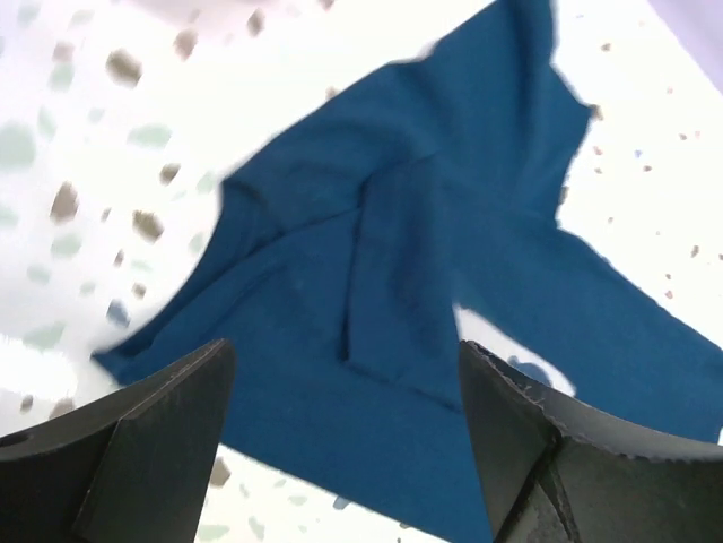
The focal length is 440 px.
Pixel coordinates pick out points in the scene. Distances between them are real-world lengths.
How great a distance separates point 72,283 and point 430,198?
0.787 ft

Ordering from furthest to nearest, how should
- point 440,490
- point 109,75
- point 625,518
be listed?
point 440,490 → point 109,75 → point 625,518

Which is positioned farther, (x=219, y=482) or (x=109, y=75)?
(x=219, y=482)

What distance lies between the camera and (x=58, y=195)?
0.242m

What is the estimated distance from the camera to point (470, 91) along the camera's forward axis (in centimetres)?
36.1

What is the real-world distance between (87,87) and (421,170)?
0.724ft

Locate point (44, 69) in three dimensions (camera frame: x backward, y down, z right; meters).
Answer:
(-0.240, -0.113, -0.178)

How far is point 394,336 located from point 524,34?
0.283 m

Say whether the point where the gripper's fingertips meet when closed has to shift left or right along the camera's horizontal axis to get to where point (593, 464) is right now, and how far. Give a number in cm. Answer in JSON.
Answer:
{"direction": "right", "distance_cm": 4.0}

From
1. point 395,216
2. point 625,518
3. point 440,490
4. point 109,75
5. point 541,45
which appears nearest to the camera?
point 625,518

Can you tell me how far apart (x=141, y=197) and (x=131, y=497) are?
0.219m

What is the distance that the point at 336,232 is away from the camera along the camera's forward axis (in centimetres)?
31.2

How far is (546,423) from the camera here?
0.263 feet

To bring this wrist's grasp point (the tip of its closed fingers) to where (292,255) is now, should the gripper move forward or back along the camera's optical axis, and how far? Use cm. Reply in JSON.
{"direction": "forward", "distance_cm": 14.8}

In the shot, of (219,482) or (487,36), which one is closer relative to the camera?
(219,482)

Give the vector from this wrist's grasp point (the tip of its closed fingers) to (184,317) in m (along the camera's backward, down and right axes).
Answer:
(-0.113, 0.001, -0.102)

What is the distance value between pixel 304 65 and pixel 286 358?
0.202 metres

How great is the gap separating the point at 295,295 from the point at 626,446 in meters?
0.249

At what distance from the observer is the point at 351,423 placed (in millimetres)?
317

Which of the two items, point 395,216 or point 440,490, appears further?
point 440,490

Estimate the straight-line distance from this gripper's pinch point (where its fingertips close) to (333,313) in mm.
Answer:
163

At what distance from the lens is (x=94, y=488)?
71 mm

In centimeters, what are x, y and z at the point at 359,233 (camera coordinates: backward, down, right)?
(-31.8, -3.0, -0.6)

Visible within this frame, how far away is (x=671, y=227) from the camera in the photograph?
49.2 cm

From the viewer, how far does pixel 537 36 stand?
37.6cm

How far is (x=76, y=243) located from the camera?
246mm

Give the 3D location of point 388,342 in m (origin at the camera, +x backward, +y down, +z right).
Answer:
(-0.330, 0.050, 0.014)
